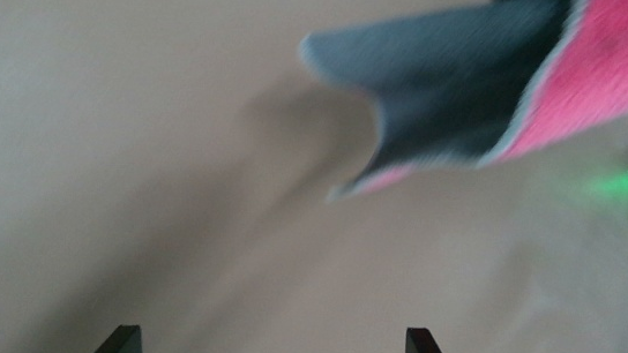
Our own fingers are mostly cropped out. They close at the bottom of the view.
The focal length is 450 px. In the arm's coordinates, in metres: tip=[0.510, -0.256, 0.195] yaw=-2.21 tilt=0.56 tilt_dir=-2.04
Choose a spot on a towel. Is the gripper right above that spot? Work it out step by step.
Towel: at (486, 83)
Where the gripper would land: (150, 254)
Offset right in the picture ≈ 0.145 m
Offset up in the picture ≈ 0.109 m
Picture right, in the arm's axes = (cos(yaw), sin(yaw)) = (cos(-2.21), sin(-2.21)) = (-0.597, -0.803)
Picture up, in the arm's axes = (-sin(yaw), cos(yaw)) = (0.803, -0.597)
Move = offset right · picture right + offset up · picture up = 0.145 · (-0.597, -0.803) + 0.109 · (0.803, -0.597) = (0.001, -0.182) m
New position = tip + move = (0.510, -0.256) + (0.001, -0.182) = (0.511, -0.438) m
Length of the move = √(0.001² + (-0.182)²) = 0.182 m
Lined up (within 0.02 m)? 0.182 ≥ 0.02, so no
